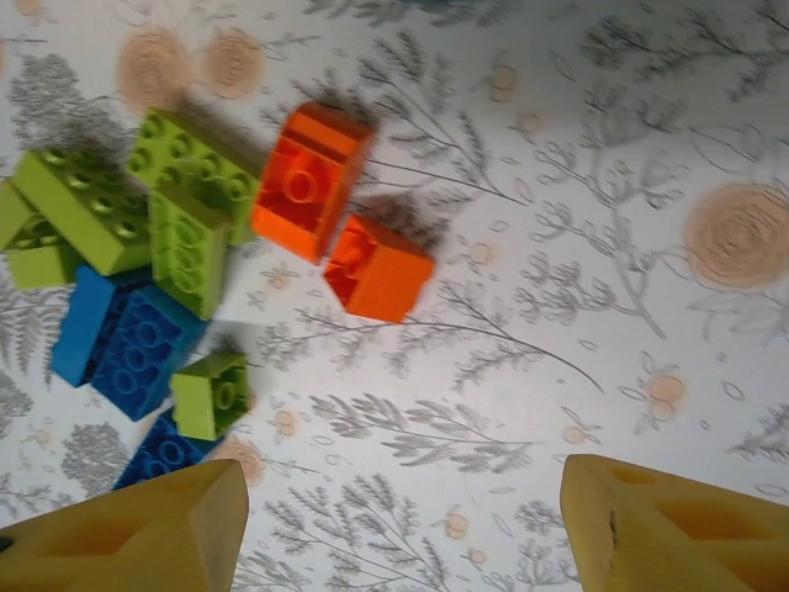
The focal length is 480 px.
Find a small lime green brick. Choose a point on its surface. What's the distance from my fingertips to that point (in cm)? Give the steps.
Where the fingertips would meet: pixel (404, 479), depth ~ 9.3 cm
Small lime green brick: pixel (210, 389), depth ~ 21.6 cm
Ahead = object depth - fingertip depth = 21.6 - 9.3 = 12.3 cm
Right of the fingertips ~ -8.6 cm
Down from the fingertips ~ 0.7 cm
Total distance = sqrt(ahead**2 + right**2 + down**2) = sqrt(12.3**2 + (-8.6)**2 + 0.7**2) = 15.0 cm
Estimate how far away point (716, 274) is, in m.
0.182
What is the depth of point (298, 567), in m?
0.266
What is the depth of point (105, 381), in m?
0.241
